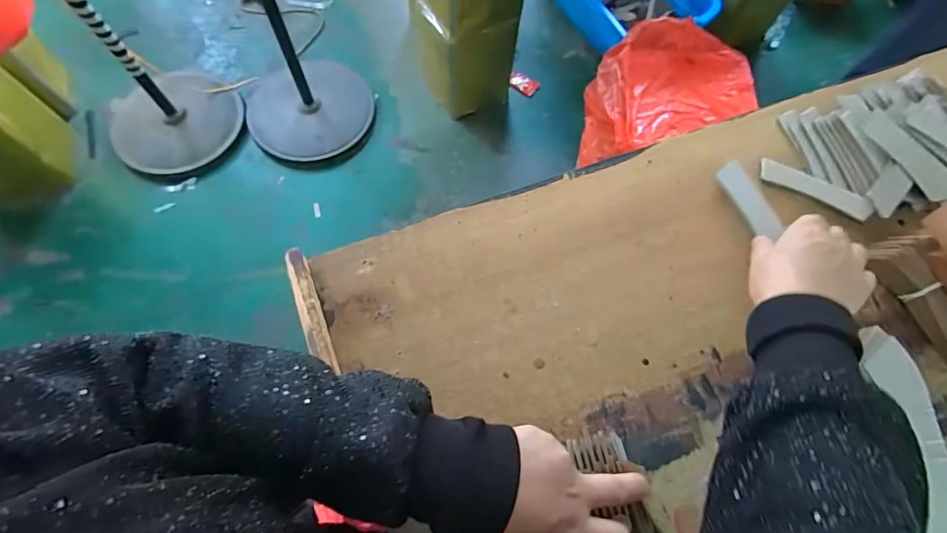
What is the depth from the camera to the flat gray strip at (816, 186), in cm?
48.4
